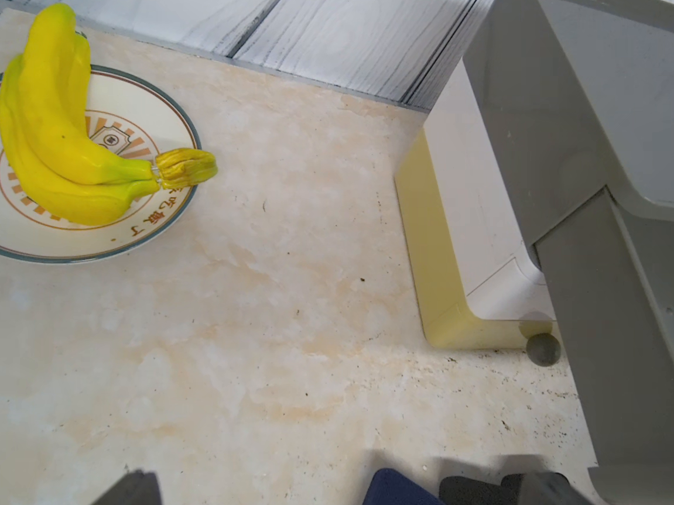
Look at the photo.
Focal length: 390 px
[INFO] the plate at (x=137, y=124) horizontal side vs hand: left
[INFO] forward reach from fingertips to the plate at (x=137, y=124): 0.32 metres
